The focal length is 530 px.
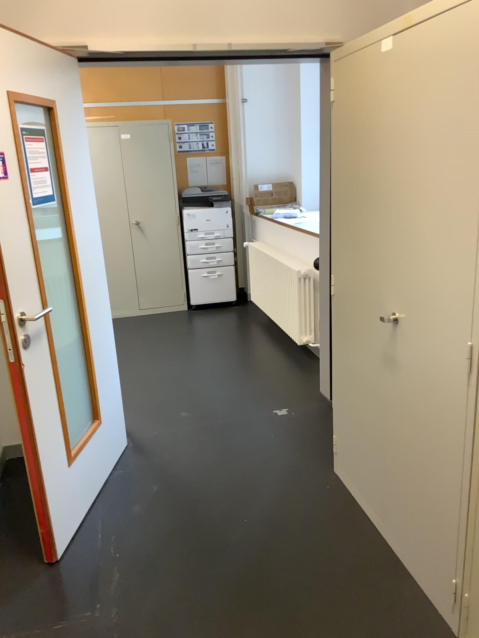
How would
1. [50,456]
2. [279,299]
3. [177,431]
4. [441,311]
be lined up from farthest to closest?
[279,299]
[177,431]
[50,456]
[441,311]

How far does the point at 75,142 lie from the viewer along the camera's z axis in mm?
2352

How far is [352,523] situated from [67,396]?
1.32m

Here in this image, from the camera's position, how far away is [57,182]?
2.24m

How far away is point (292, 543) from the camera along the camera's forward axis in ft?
7.04

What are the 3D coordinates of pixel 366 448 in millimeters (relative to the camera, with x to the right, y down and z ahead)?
(535, 570, 2209)

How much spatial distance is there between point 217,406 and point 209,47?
2072 millimetres

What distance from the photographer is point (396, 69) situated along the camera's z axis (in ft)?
5.34

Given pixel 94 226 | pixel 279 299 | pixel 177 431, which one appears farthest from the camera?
pixel 279 299

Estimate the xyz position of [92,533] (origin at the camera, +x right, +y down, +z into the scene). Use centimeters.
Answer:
(-63, 95, 227)

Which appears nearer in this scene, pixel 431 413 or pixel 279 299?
pixel 431 413

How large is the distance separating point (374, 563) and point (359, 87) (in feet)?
5.79

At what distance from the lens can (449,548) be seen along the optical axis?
5.43 ft

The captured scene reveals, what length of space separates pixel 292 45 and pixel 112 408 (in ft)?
6.47

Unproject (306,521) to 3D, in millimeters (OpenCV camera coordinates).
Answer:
(293, 896, 2270)

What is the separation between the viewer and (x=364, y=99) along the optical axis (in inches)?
73.3

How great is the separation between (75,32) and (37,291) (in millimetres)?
1293

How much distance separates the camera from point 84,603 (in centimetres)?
192

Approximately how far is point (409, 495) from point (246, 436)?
126 centimetres

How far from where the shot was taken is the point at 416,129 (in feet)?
5.12

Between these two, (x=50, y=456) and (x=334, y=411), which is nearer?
(x=50, y=456)

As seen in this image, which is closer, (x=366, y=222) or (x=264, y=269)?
(x=366, y=222)

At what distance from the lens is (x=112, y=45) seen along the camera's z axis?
2539 mm
